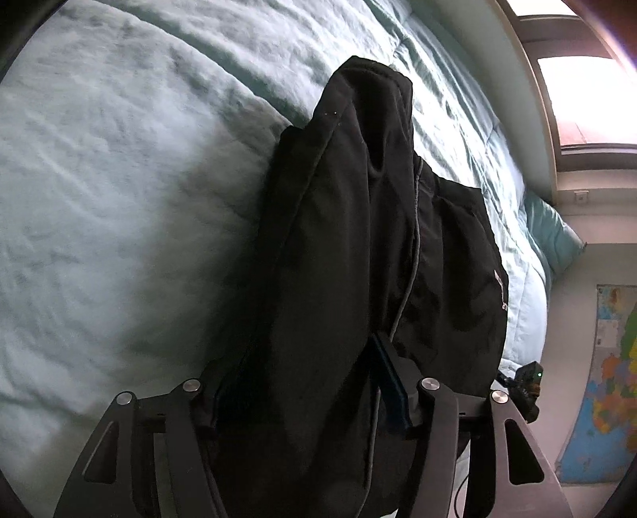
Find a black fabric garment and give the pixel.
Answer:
[350, 247]

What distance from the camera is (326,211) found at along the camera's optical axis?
0.314 feet

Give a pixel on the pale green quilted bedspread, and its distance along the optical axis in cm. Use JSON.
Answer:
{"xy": [120, 179], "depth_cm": 6.4}

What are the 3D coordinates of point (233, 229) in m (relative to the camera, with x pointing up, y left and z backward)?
(0.019, 0.038, -0.111)

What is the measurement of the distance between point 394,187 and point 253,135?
83 mm

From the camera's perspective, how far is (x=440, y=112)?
0.905 feet

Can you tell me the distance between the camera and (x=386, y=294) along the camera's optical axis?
0.126 meters

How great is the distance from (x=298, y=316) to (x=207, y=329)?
49mm

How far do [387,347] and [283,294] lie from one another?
0.050 meters

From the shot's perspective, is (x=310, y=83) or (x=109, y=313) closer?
(x=109, y=313)

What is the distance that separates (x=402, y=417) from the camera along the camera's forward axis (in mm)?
63

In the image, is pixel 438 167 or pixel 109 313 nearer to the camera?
pixel 109 313

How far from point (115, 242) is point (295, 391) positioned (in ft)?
0.279

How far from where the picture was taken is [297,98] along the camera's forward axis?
12.1 centimetres

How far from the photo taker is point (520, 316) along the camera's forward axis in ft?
1.812

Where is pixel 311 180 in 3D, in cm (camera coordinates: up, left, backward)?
(3.7, 0.1, -9.7)

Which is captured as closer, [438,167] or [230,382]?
[230,382]

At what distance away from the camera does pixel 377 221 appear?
0.129 meters

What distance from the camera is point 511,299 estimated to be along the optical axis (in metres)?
0.537
